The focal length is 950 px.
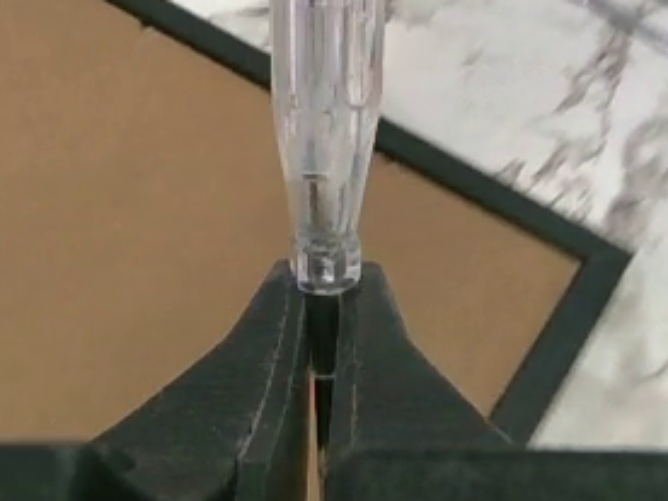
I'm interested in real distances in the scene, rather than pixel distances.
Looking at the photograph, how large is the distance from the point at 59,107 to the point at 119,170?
4.5 centimetres

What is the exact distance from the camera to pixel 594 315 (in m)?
0.360

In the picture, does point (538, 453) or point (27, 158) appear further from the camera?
point (27, 158)

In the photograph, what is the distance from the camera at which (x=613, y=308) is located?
377 millimetres

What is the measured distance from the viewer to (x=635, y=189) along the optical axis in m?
0.414

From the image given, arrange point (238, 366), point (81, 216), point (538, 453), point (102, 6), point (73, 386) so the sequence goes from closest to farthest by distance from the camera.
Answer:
point (538, 453) → point (238, 366) → point (73, 386) → point (81, 216) → point (102, 6)

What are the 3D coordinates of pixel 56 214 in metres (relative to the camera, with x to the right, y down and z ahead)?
(-0.106, -0.015, 0.370)

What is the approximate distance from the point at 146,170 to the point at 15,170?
0.167ft

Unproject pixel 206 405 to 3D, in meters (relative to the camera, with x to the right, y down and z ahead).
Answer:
(-0.012, 0.014, 0.091)

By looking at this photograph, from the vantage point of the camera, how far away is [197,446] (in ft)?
0.263

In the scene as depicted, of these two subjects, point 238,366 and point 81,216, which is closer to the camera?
point 238,366

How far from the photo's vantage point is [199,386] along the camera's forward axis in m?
0.097

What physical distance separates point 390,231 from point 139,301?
0.330 ft

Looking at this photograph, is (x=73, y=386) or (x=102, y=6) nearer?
(x=73, y=386)

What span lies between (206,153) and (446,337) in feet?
0.410

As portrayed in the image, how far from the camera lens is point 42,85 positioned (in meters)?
0.408

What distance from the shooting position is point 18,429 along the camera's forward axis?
1.045ft

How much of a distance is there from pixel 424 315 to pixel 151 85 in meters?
0.159

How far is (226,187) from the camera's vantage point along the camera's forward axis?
383mm

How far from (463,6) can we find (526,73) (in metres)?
0.054

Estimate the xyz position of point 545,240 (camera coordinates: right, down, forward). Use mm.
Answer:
(85, -4, 379)

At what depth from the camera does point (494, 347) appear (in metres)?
0.351

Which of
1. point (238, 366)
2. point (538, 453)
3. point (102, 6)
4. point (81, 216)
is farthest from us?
point (102, 6)
